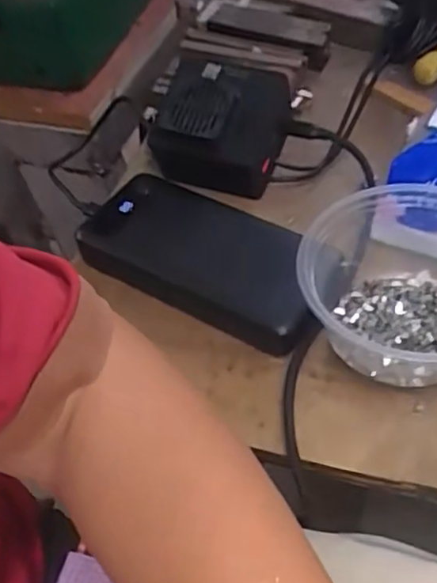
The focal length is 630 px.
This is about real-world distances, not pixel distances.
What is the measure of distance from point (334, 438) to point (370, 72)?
0.30m

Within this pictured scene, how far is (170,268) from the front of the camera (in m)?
0.37

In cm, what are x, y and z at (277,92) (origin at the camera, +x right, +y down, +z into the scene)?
(3.8, -12.8, 41.8)

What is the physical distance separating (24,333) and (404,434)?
20.1 cm

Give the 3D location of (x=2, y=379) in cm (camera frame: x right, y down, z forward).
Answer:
(-6.7, 2.7, 19.4)

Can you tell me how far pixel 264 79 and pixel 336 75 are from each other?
12.8 centimetres

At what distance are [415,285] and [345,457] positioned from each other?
0.11 metres

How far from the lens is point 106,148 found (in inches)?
23.89

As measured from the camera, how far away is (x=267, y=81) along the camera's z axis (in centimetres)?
41.5

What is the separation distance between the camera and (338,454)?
0.31 m

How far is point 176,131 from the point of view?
0.40 m

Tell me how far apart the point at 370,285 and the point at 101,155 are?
0.34m

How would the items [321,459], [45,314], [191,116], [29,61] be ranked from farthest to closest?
1. [29,61]
2. [191,116]
3. [321,459]
4. [45,314]

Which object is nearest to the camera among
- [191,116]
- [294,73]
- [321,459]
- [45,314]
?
[45,314]

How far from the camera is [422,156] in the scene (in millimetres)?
360

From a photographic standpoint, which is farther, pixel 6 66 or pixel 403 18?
pixel 6 66

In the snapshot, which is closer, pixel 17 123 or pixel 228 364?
pixel 228 364

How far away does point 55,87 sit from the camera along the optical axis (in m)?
0.58

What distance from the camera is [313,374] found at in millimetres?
341

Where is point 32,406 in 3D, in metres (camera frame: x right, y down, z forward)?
(-0.063, 0.039, 0.214)

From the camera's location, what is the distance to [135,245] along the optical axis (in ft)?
1.27

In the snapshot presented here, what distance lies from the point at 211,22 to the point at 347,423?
0.36m
